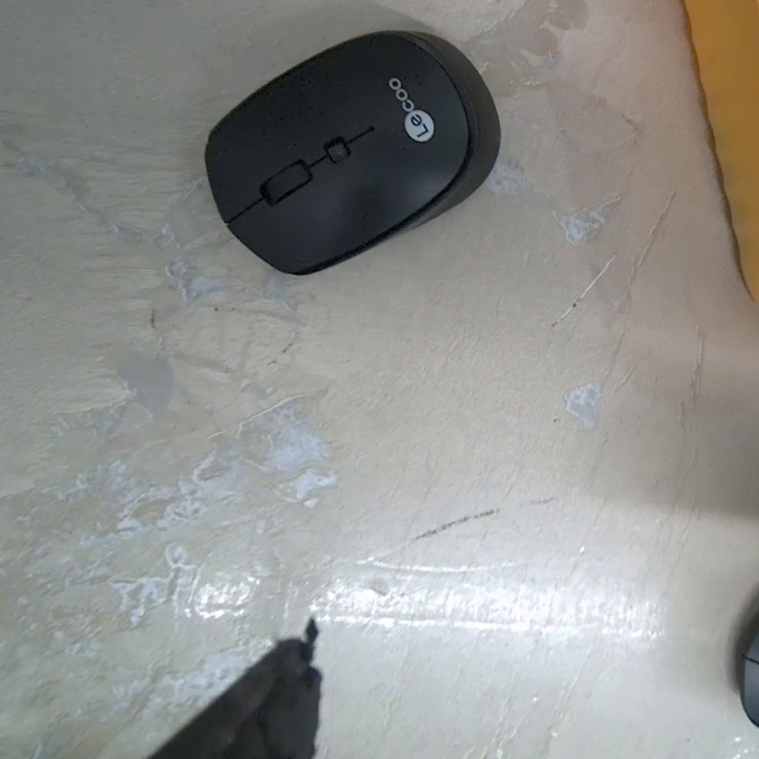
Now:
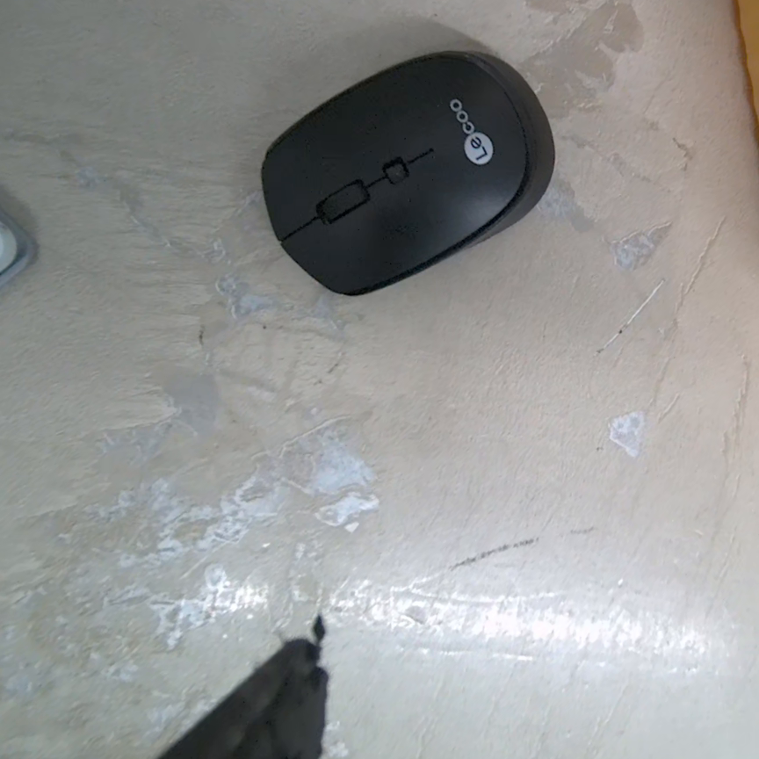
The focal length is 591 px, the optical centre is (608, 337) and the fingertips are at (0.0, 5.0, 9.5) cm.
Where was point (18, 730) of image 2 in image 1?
out of view
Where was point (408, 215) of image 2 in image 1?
[352, 194]
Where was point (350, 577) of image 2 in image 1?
[311, 552]
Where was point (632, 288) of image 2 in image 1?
[584, 262]
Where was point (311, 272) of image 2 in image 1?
[258, 253]
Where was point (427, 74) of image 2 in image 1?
[366, 53]
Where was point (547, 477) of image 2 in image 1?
[505, 449]
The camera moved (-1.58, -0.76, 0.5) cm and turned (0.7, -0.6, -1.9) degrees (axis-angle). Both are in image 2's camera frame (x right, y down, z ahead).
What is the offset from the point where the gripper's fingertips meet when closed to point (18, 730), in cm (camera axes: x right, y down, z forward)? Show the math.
Match in image 1: out of view, so can't triangulate
Depth by eye ≈ 17.5 cm
Right of the camera ≈ -17.5 cm
Down from the camera ≈ 11.0 cm
From the fingertips = (right, down, depth) - fingertips = (-17.5, 11.0, 17.5) - (0.0, 5.0, 9.5) = (-17.5, 6.0, 8.0) cm
Is that point where the fingertips would close? no
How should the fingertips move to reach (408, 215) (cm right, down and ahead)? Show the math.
Match in image 1: (352, 194)
Lens distortion: small
With the camera's turn undone = (352, 194) rotated by (-0.7, 0.6, 1.9) degrees = (365, 194)
Shift in x = 365 - 408 = -43 px
Pixels from centre = 365 - 608 = -243 px
Depth = (focal length * move right - pixels from centre * move ahead) / shift = (591 * (-1.58) - (-243) * 0.5) / (-43) = (-933.78 - (-121.5)) / (-43) = -812.28 / (-43) = 18.9 cm
Right of the camera ≈ -6.4 cm
Down from the camera ≈ -3.6 cm
From the fingertips = (right, down, depth) - fingertips = (-6.4, -3.6, 18.9) - (0.0, 5.0, 9.5) = (-6.4, -8.6, 9.4) cm
Is that point where the fingertips would close? no
